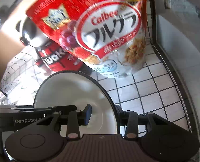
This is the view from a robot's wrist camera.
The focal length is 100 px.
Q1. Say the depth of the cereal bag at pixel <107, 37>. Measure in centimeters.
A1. Depth: 17.2cm.

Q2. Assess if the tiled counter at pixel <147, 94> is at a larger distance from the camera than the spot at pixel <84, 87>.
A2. Yep.

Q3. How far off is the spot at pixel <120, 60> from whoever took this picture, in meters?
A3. 0.201m or so.

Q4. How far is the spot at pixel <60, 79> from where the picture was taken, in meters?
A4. 0.148m from the camera.

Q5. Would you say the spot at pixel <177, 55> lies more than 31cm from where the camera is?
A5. Nope.

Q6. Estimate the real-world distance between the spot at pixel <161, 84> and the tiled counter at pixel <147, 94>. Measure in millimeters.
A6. I'd say 46mm.

